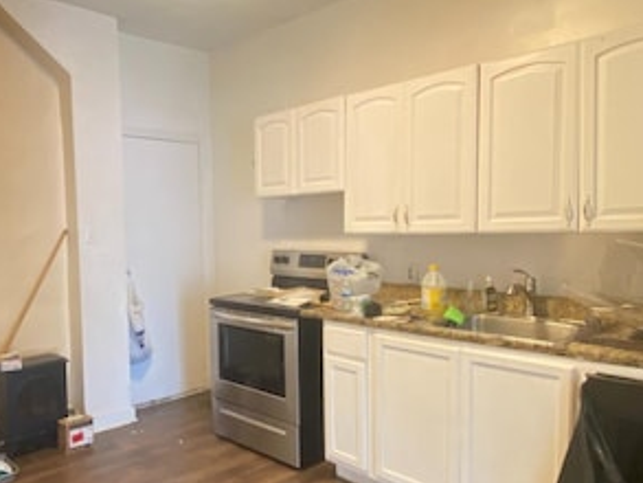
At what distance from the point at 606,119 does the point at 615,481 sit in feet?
4.31

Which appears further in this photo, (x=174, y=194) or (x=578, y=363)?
(x=174, y=194)

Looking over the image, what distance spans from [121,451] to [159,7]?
2709mm

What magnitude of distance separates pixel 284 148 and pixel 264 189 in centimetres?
31

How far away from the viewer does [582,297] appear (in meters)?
2.84

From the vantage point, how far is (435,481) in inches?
103

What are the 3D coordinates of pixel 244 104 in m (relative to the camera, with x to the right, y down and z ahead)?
(-0.61, -1.01, 4.37)

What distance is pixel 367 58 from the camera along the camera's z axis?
11.9ft

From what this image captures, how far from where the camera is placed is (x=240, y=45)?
4365mm

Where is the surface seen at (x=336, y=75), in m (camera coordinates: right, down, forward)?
(0.05, -1.03, 3.79)

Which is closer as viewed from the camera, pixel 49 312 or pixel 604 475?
pixel 604 475

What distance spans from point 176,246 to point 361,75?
184 centimetres

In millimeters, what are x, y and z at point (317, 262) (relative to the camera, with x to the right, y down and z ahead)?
(-65, 144, 3866)

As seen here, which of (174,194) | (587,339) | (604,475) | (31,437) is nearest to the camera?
(604,475)

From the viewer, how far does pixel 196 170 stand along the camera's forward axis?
14.8 ft

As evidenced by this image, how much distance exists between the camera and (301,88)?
13.1 ft

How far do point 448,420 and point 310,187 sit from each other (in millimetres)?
1574

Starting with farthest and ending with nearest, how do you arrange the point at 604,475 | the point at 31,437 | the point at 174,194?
1. the point at 174,194
2. the point at 31,437
3. the point at 604,475

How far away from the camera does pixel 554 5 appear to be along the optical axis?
294 centimetres

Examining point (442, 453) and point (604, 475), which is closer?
point (604, 475)

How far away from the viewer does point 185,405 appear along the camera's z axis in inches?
166

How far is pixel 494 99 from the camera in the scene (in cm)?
272

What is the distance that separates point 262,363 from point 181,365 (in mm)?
1348
